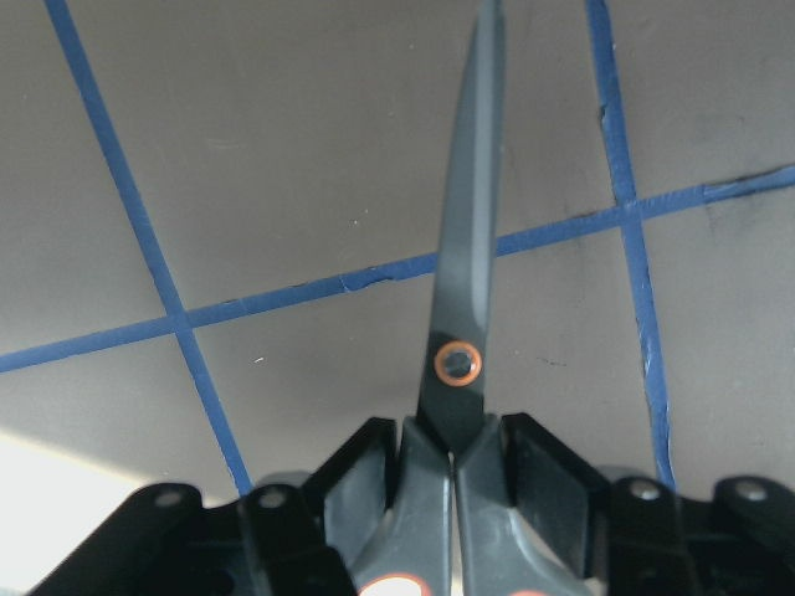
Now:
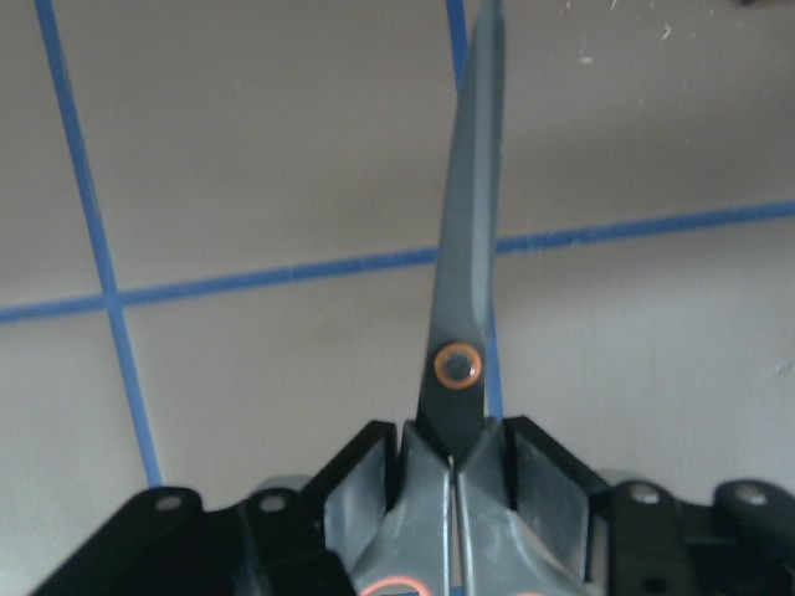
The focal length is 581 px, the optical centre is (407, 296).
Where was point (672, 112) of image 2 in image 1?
out of view
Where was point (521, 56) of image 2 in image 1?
out of view
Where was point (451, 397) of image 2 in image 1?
moved
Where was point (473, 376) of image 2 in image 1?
moved
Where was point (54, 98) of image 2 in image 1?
out of view
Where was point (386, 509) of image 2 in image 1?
moved
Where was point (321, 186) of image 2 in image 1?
out of view
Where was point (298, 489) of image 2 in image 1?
on the gripper
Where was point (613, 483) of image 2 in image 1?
on the gripper
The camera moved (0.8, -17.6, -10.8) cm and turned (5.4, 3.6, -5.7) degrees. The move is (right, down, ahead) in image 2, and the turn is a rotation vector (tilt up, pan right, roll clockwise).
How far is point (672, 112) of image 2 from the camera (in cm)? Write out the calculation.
Same point in image 1: out of view, so can't triangulate
Estimated depth ≈ 34.3 cm
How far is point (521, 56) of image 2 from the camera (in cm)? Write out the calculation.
Same point in image 1: out of view, so can't triangulate
Estimated depth ≈ 33.6 cm
